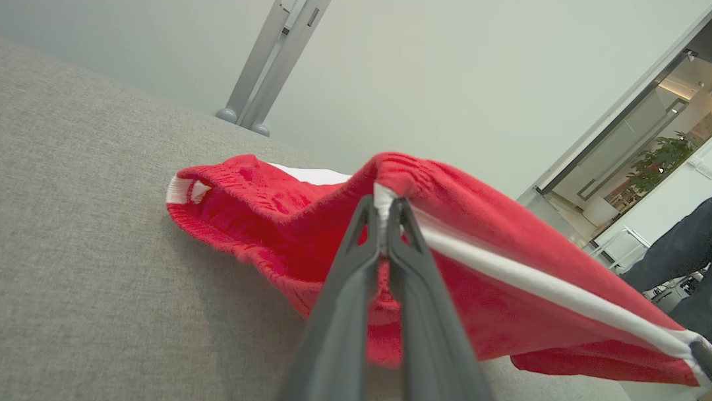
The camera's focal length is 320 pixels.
How far off is the spot at pixel (x=180, y=24) from whoever took this picture? Tell me briefly.
It's about 54.9 cm away.
Compute the depth of the spot at pixel (x=544, y=0) in camera coordinates. Tell me briefly.
Its depth is about 69.6 cm.
Of the spot at pixel (x=22, y=107) and the spot at pixel (x=39, y=256), which one is farther from the camera? Tell me briefly.
Farther: the spot at pixel (x=22, y=107)
Distance of the spot at pixel (x=115, y=144) from the lens? Tell me briefly.
24.8 cm from the camera.
Please compare the spot at pixel (x=38, y=141) and the spot at pixel (x=126, y=10) and say which is nearer to the camera. Tell me briefly.
The spot at pixel (x=38, y=141) is closest.
